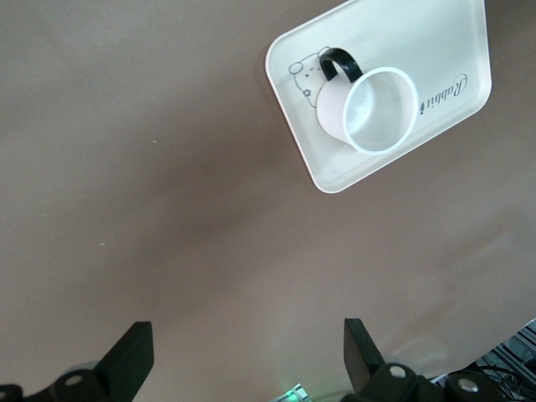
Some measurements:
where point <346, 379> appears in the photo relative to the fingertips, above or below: Below.
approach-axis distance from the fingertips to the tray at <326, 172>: 11.9 inches.
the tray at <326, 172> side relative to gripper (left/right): Right.
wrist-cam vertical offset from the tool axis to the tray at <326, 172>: 3.2 inches up.
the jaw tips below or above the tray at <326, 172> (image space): Below.
